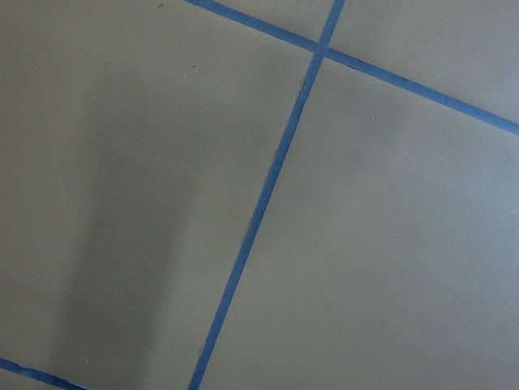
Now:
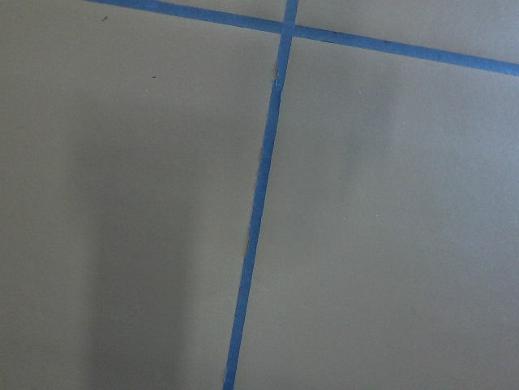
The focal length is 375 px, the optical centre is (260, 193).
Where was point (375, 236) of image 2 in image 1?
[362, 248]
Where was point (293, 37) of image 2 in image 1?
[324, 58]
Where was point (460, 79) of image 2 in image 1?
[460, 124]
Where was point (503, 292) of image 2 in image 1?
[465, 320]
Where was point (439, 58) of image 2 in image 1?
[446, 102]
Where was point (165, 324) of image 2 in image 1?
[156, 292]
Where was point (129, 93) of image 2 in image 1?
[168, 75]
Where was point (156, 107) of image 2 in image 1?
[190, 93]
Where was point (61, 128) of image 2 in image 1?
[99, 94]
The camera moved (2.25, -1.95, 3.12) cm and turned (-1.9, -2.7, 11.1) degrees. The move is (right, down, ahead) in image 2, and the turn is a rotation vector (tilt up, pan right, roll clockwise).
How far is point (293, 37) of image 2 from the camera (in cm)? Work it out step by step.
Match in image 1: (324, 58)
Lens distortion: small
Without the rotation = (324, 58) rotated by (1.9, 2.7, -11.1) degrees = (314, 31)
Parallax in x = 314 - 293 = 21 px
Pixels from centre = 314 - 260 = 54 px
Depth = (focal length * move right - pixels from centre * move ahead) / parallax = (375 * 2.25 - 54 * 3.12) / 21 = (843.75 - 168.48) / 21 = 675.27 / 21 = 32.2 cm
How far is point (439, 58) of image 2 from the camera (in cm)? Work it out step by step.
Match in image 1: (446, 102)
Lens distortion: small
Without the rotation = (446, 102) rotated by (1.9, 2.7, -11.1) degrees = (447, 49)
Parallax in y = 49 - 58 = -9 px, too small to triangulate
Depth ~ 33.2 cm
